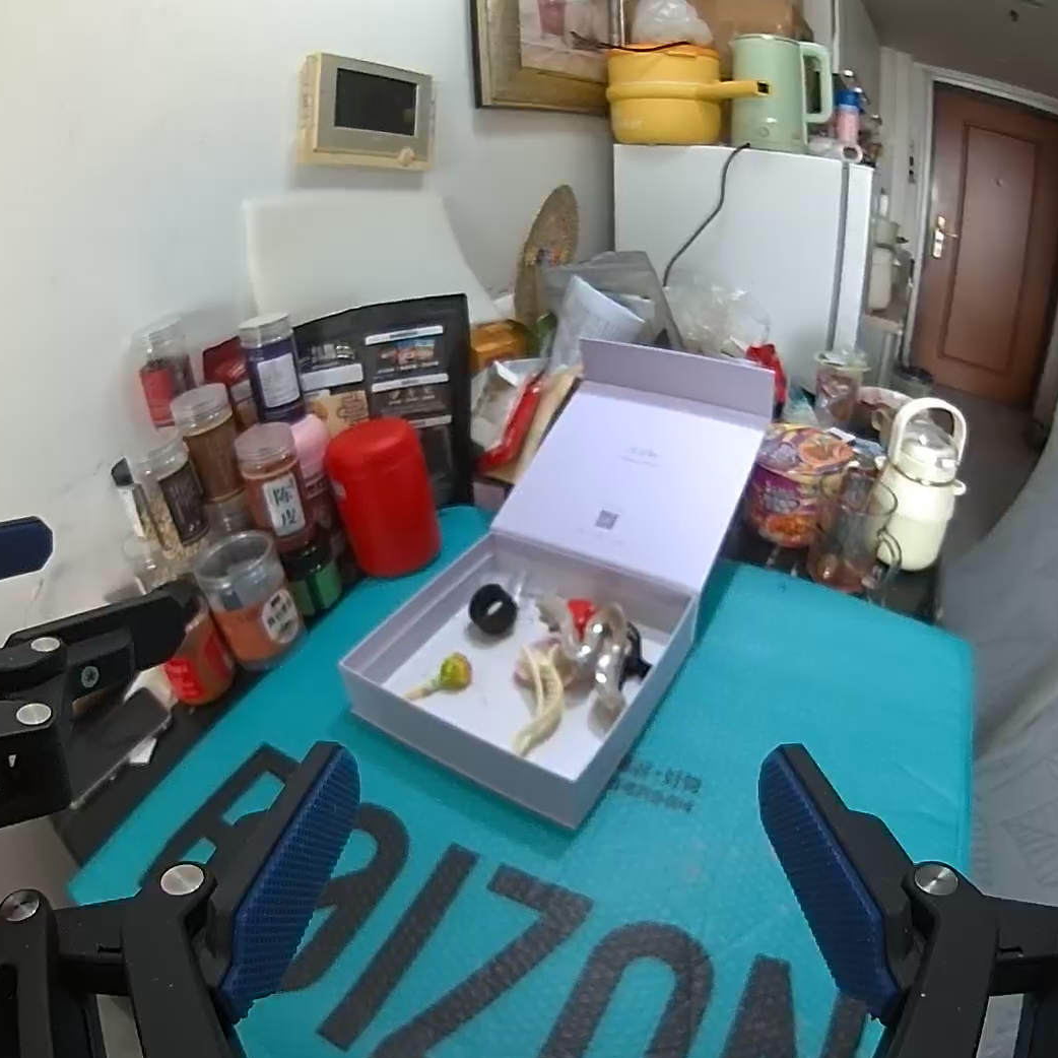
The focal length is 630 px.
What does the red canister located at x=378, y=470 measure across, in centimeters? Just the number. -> 9.9
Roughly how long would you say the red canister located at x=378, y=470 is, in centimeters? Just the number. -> 16.5
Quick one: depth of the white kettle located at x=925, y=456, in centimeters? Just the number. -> 57.3
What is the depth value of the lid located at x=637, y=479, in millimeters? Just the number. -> 608
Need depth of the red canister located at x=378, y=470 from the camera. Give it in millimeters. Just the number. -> 593
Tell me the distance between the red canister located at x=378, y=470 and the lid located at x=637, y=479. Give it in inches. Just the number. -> 10.1
